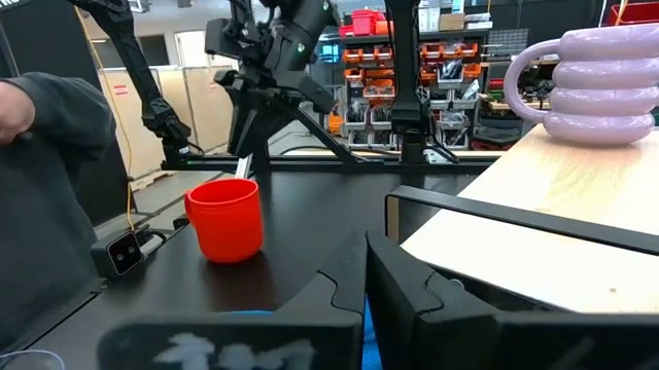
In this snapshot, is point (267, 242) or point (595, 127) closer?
point (595, 127)

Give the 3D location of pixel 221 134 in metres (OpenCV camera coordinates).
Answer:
(-1.207, -0.573, 3.699)

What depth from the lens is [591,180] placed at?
0.844 ft

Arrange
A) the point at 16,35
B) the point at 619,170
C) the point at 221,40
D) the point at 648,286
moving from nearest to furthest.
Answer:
the point at 648,286
the point at 619,170
the point at 221,40
the point at 16,35

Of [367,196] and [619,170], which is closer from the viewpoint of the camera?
[619,170]

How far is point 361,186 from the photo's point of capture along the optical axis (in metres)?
0.661

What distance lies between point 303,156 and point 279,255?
39.8cm

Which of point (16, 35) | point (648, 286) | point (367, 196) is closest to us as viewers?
point (648, 286)

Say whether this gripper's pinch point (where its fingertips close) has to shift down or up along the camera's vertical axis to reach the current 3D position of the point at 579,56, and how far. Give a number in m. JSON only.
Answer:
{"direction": "up", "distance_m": 0.138}

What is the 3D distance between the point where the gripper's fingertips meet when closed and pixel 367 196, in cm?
50.5

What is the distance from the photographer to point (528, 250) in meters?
0.167

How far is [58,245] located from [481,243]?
0.506 m

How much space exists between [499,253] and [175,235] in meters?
0.469

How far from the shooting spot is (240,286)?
1.266ft

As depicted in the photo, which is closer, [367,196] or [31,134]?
[31,134]

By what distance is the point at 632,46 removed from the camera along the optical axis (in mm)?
277

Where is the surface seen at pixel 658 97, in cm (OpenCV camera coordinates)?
(28.8, -7.7, 28.9)

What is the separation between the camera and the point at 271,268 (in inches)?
16.40

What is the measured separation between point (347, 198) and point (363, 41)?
1.632 metres

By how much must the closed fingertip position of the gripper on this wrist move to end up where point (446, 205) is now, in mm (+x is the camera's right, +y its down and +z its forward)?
(38, -10, 30)

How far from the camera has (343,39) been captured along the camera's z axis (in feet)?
6.582

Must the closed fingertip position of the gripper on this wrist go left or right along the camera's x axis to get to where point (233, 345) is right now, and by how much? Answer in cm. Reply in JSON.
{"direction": "left", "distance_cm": 2.1}

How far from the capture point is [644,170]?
271mm

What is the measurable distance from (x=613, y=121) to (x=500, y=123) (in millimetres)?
2065

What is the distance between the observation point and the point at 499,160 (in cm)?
32.2

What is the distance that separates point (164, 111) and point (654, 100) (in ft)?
2.656

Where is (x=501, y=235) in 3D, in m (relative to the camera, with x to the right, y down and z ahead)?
(0.094, 0.028, 0.181)
